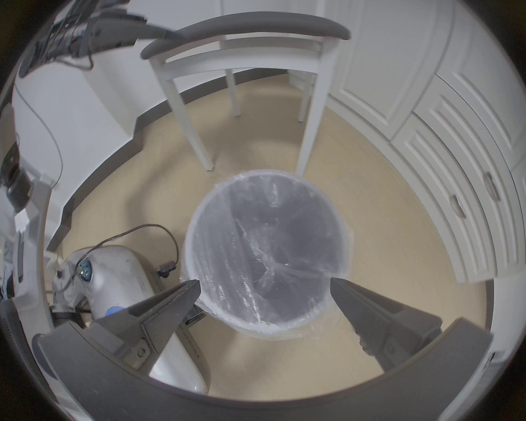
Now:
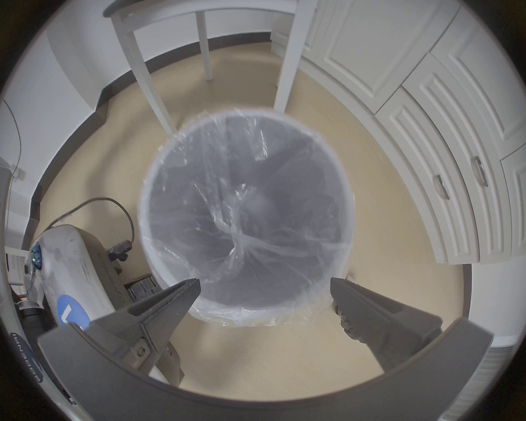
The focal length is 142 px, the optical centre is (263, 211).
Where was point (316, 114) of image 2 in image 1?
[336, 146]
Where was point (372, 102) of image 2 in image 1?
[387, 129]
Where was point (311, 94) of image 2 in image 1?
[330, 126]
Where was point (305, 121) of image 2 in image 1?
[327, 154]
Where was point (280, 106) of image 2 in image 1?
[306, 150]
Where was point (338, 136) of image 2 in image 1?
[357, 165]
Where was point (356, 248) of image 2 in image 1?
[376, 272]
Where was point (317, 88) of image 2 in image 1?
[335, 118]
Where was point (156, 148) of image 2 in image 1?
[194, 179]
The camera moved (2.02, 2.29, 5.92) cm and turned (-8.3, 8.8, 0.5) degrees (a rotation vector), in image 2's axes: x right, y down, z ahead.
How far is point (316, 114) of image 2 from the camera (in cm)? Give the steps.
In image 1: (336, 146)
Lens distortion: too large to triangulate
Estimated depth ≈ 49.4 cm
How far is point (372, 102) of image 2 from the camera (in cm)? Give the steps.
In image 1: (387, 129)
Lens distortion: too large to triangulate
Estimated depth ≈ 40.5 cm
